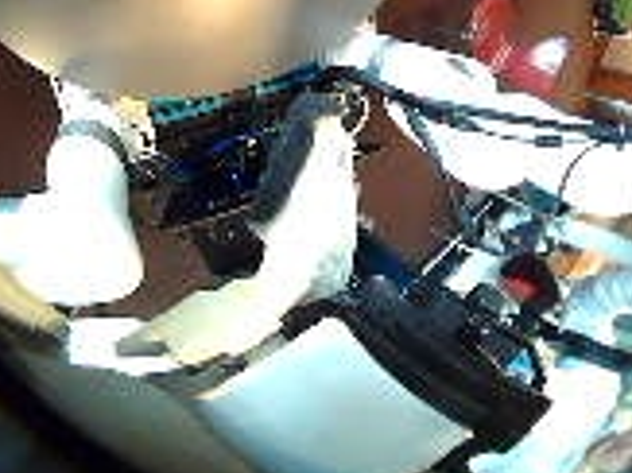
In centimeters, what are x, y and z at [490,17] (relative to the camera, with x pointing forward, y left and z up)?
(101.4, -86.8, 96.2)

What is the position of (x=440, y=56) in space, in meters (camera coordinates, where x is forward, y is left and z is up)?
(0.324, -0.164, 0.221)

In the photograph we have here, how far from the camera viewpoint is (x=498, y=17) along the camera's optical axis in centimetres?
104.0

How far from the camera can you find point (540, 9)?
1.85 m

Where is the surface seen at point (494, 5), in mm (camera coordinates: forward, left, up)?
(975, -892, 1017)

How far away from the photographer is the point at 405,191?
229.9cm

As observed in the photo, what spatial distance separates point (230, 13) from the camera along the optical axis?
1.043 ft

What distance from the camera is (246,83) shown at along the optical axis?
40.4cm

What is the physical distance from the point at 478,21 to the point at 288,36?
121.3 centimetres

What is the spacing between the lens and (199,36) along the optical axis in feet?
1.08

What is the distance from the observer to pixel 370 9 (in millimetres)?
389

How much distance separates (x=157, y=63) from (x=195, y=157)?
0.711 ft

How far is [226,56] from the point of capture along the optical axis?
362 millimetres

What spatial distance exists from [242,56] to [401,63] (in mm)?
231

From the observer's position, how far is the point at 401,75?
0.36 metres
